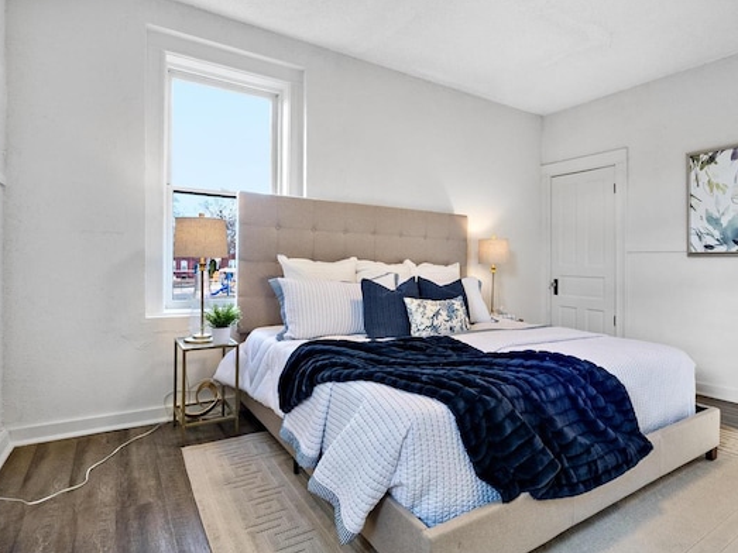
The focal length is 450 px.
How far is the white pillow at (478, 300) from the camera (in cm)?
340.2
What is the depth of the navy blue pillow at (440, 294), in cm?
316.2
